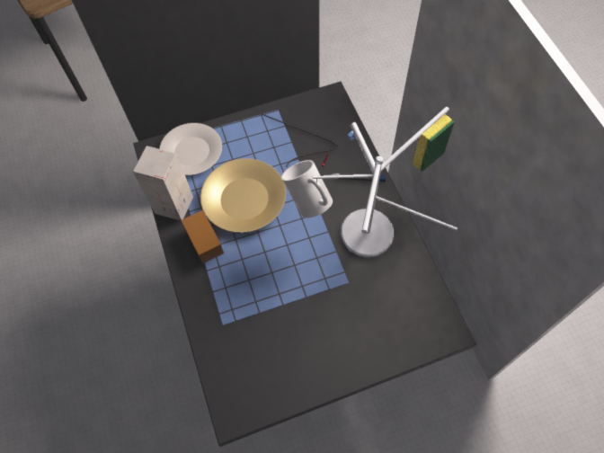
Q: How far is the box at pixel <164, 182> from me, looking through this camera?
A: Approximately 121 cm
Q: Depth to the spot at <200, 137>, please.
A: Approximately 147 cm
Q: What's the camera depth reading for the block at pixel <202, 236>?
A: Approximately 129 cm
